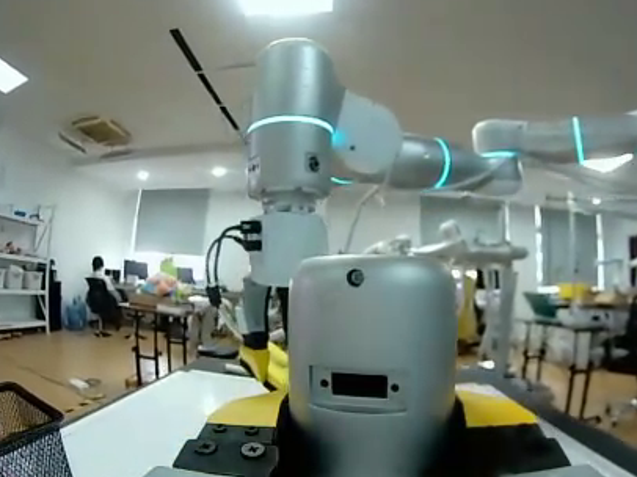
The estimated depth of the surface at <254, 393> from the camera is 0.51 m.
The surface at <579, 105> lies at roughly 2.23 m from the camera.
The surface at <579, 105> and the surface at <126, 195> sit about 6.58 m from each other.
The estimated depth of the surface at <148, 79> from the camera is 2.54 m.
